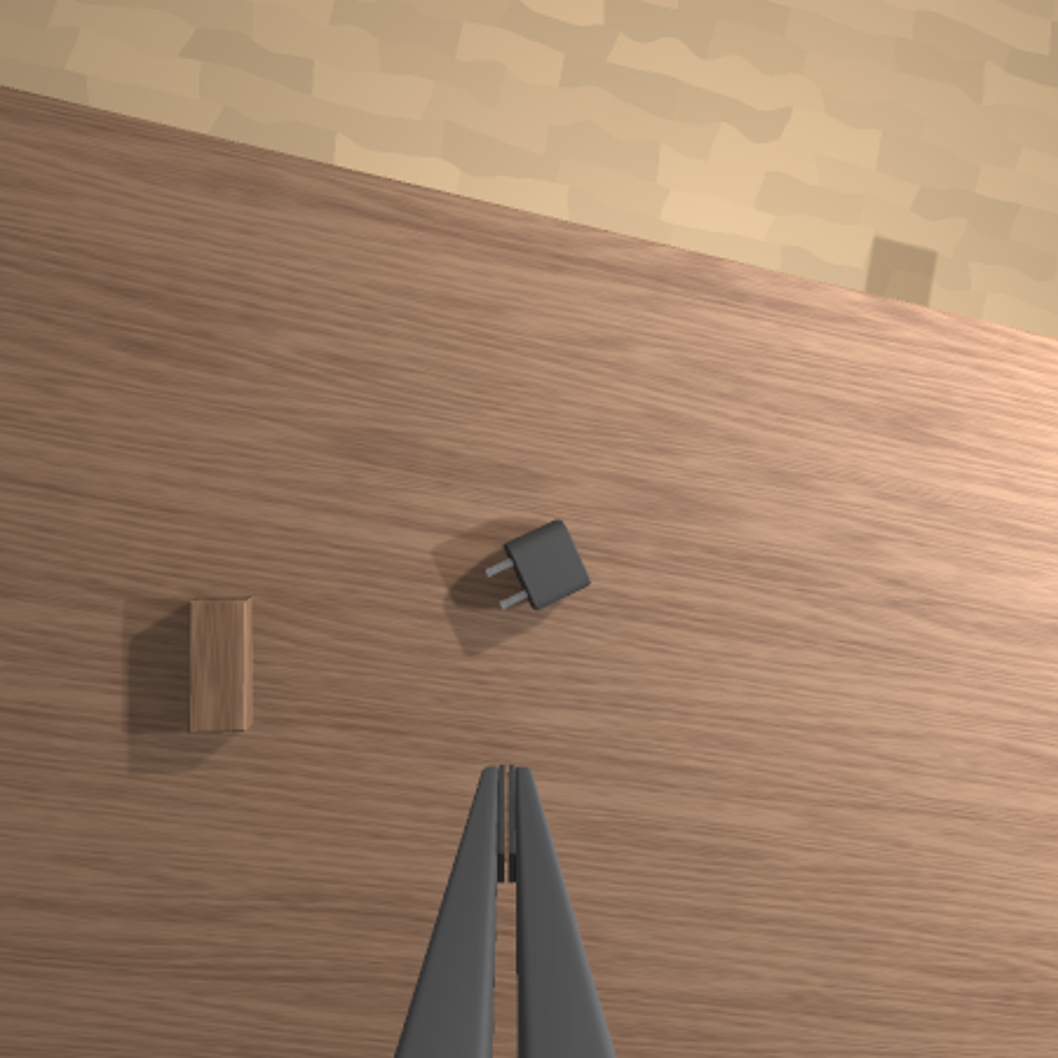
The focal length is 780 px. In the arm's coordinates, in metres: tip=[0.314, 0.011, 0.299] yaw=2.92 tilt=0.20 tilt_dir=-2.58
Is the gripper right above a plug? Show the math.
Plug: pixel (543, 566)
Spot straight below the gripper: (443, 613)
Error right in the picture ≈ 0.051 m
Error up in the picture ≈ 0.028 m
Picture right, in the arm's axes = (cos(yaw), sin(yaw)) = (cos(2.92), sin(2.92)) = (-0.976, 0.220)
Picture up, in the arm's axes = (-sin(yaw), cos(yaw)) = (-0.220, -0.976)
Move = error right * picture right + error up * picture up = 0.051 * (-0.976, 0.220) + 0.028 * (-0.220, -0.976) = (-0.056, -0.016) m
Goal = tip + move = (0.314, 0.011) + (-0.056, -0.016) = (0.258, -0.005) m
Length of the move = sqrt((-0.056)^2 + (-0.016)^2) = 0.058 m
Lined up (within 0.02 m)? 0.058 >= 0.02, so no
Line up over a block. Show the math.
Block: pixel (219, 665)
Spot straight below the gripper: (443, 613)
Error right in the picture ≈ -0.113 m
Error up in the picture ≈ -0.021 m
Picture right, in the arm's axes = (cos(yaw), sin(yaw)) = (cos(2.92), sin(2.92)) = (-0.976, 0.220)
Picture up, in the arm's axes = (-sin(yaw), cos(yaw)) = (-0.220, -0.976)
Move = error right * picture right + error up * picture up = -0.113 * (-0.976, 0.220) + (-0.021) * (-0.220, -0.976) = (0.115, -0.004) m
Goal = tip + move = (0.314, 0.011) + (0.115, -0.004) = (0.429, 0.007) m
Length of the move = sqrt(0.115^2 + (-0.004)^2) = 0.115 m
Already lined up (within 0.02 m)? 0.115 >= 0.02, so no
